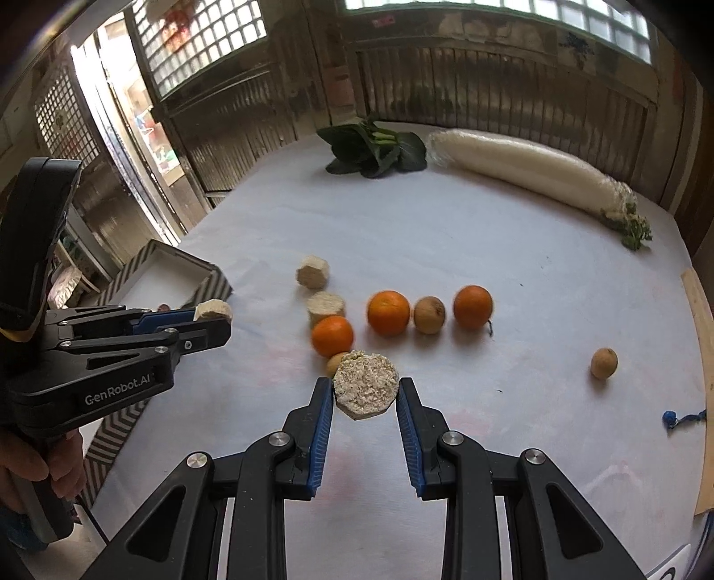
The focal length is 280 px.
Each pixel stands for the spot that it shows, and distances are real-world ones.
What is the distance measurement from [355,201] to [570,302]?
268mm

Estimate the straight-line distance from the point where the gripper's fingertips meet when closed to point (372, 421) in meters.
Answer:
0.055

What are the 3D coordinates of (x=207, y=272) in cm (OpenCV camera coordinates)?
(-16.8, -4.8, 26.8)

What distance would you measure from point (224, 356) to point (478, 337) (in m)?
0.213

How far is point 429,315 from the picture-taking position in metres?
0.187

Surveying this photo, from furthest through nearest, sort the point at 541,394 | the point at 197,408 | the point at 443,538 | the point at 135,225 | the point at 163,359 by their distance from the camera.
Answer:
the point at 135,225 > the point at 197,408 > the point at 541,394 > the point at 443,538 > the point at 163,359

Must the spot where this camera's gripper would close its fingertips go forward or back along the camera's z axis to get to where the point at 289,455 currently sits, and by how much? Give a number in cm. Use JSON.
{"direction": "back", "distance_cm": 5.6}

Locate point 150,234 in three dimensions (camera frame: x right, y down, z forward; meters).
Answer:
(-1.524, -0.595, 1.509)

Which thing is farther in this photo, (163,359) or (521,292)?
(521,292)

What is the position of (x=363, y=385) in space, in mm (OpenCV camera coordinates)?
(1, 29, 115)

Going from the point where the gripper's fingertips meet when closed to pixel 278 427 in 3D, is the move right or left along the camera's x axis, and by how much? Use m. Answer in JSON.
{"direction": "left", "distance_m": 0.059}

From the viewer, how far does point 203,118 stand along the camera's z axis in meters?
0.648

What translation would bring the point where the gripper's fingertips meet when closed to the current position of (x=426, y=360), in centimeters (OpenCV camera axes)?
(4.7, -0.5, 6.3)

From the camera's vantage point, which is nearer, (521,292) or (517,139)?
(521,292)

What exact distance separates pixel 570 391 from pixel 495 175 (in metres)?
0.295

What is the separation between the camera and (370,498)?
0.471ft

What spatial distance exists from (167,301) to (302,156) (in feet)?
1.194

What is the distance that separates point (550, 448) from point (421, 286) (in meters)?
0.167

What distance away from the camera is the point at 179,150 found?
0.811 meters

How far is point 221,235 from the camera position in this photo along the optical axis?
341 mm

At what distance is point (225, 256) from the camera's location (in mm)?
309

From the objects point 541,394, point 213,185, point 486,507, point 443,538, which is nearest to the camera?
point 486,507

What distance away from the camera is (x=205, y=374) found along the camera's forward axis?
214mm

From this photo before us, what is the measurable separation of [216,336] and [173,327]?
0.031 metres

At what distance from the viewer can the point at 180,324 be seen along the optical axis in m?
0.133

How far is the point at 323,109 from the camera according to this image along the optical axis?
20.29 inches

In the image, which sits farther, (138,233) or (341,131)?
(138,233)
